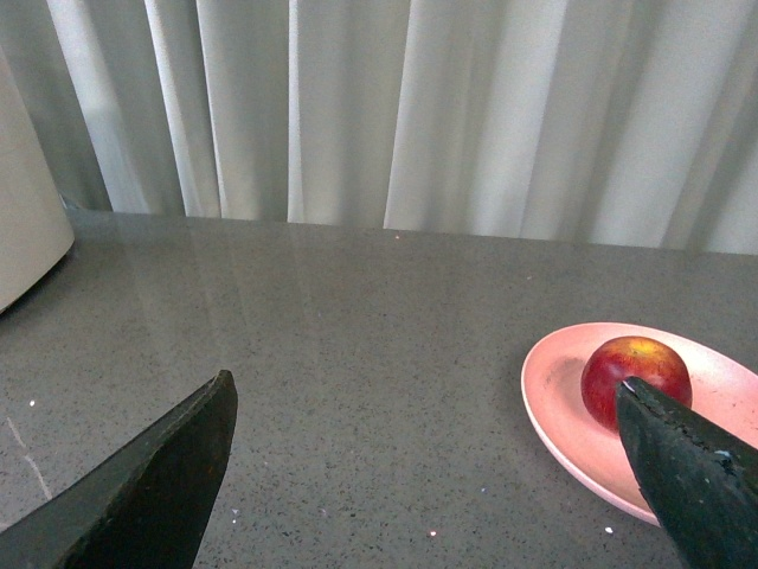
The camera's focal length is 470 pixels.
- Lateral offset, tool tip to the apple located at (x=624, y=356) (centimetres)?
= right by 18.7
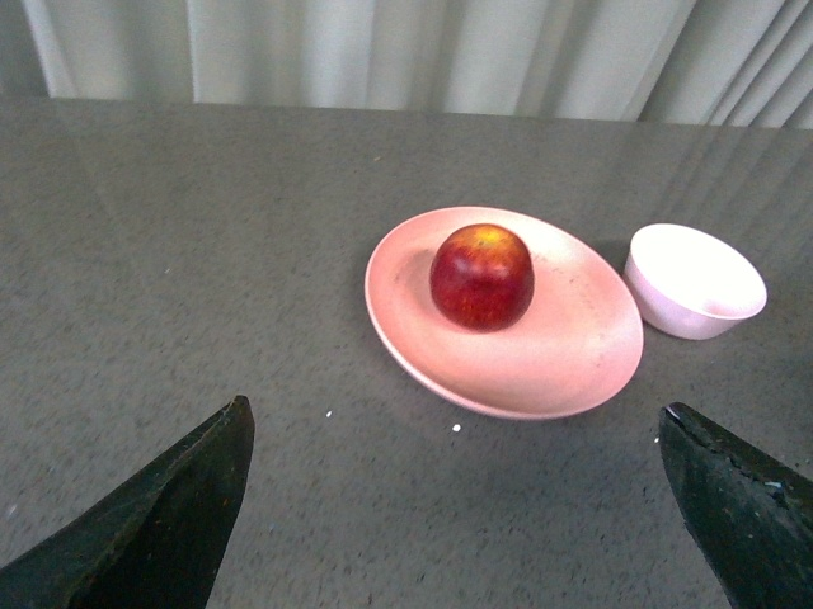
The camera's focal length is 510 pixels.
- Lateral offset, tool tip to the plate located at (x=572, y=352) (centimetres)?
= right by 12.1
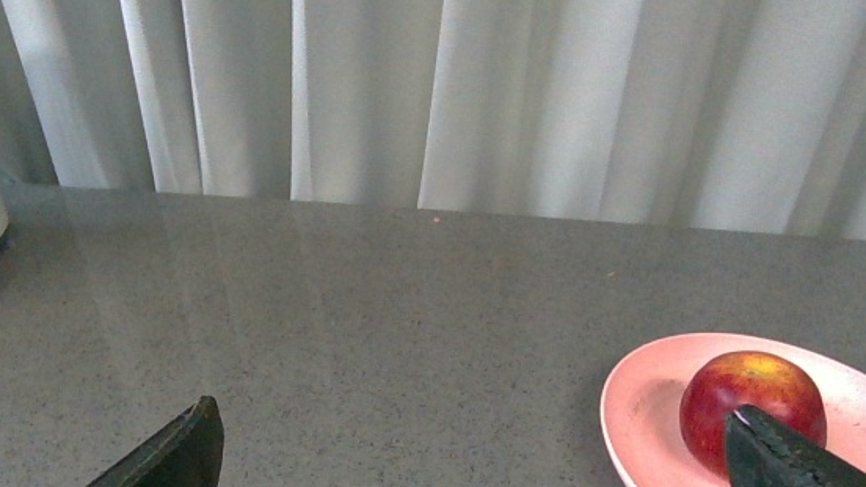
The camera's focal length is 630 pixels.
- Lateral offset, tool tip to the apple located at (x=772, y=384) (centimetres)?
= right by 20.3
